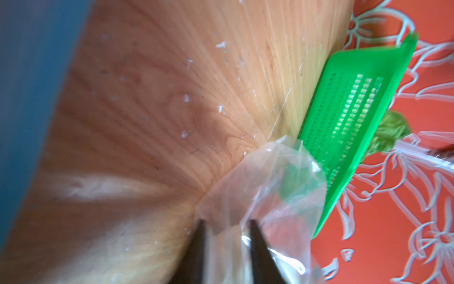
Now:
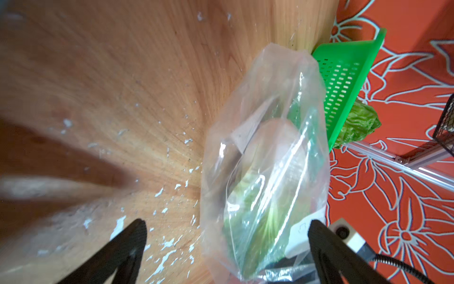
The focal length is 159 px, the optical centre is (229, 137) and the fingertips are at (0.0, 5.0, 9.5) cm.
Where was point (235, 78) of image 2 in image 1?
[237, 149]
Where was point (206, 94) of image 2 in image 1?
[204, 185]
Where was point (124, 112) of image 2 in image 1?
[114, 264]
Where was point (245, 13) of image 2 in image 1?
[239, 91]
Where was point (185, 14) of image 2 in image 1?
[166, 145]
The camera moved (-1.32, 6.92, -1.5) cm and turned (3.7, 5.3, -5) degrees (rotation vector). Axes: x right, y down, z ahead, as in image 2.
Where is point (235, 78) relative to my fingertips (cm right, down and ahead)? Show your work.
Same point in image 1: (237, 149)
Lens distortion: small
Without the rotation = (237, 149) rotated by (-3.7, -5.3, 5) degrees = (221, 159)
Shift in y = 159 - 78 = 81 px
Pixels from centre = 159 - 137 = 22 px
Depth = (focal length · move down - pixels from centre · move ahead) / shift = (159 · 6.92 - 22 · (-1.5)) / 81 = (1100.28 - (-33)) / 81 = 1133.28 / 81 = 14.0 cm
Right of the camera ≈ 0.5 cm
Down from the camera ≈ -4.8 cm
Offset = (right, down, depth) - fingertips = (0.5, -4.8, 14.0) - (0.0, 5.0, 9.5) = (0.5, -9.8, 4.5) cm
Between the fingers? no
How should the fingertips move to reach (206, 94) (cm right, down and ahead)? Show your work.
Same point in image 1: (204, 185)
Lens distortion: small
Without the rotation = (204, 185) rotated by (-3.7, -5.3, 5) degrees = (183, 194)
Shift in y = 194 - 94 = 100 px
Pixels from centre = 194 - 137 = 57 px
Depth = (focal length · move down - pixels from centre · move ahead) / shift = (159 · 6.92 - 57 · (-1.5)) / 100 = (1100.28 - (-85.5)) / 100 = 1185.78 / 100 = 11.9 cm
Right of the camera ≈ -1.8 cm
Down from the camera ≈ -3.0 cm
Offset = (right, down, depth) - fingertips = (-1.8, -3.0, 11.9) - (0.0, 5.0, 9.5) = (-1.8, -8.0, 2.4) cm
Between the fingers? no
